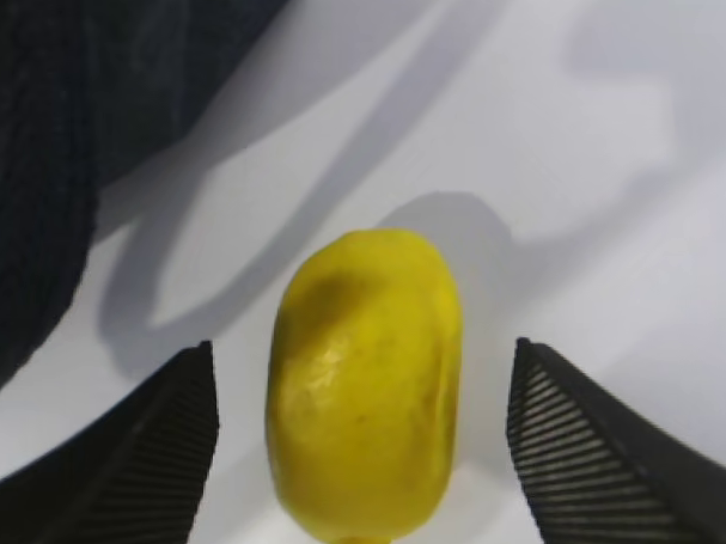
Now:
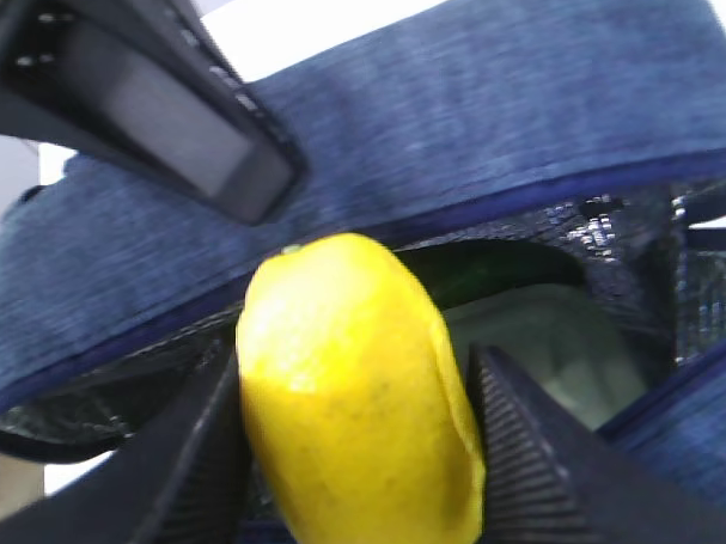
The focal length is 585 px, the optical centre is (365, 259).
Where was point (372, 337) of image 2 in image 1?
moved
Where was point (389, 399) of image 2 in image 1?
moved
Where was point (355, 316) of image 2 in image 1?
moved
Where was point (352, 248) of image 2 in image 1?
moved
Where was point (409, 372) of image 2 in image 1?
moved
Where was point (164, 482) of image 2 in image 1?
on the gripper
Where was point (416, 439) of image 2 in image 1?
moved
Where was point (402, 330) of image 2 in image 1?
moved
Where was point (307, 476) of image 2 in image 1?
moved
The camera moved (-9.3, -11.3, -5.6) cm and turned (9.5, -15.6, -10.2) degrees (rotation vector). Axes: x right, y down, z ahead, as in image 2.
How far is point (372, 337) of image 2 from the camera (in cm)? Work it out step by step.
Match in image 1: it moved, so can't triangulate
Depth by eye ≈ 9.8 cm
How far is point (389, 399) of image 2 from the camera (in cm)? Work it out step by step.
Match in image 1: it moved, so can't triangulate
Depth by eye ≈ 9.8 cm
